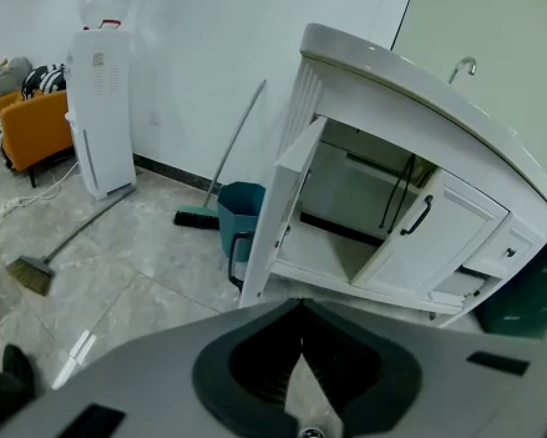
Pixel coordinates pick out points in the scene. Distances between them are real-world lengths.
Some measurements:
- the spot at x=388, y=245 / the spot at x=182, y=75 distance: 45.1 inches.
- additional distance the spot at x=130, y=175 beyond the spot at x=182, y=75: 9.1 inches.
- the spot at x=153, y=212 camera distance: 36.3 inches.
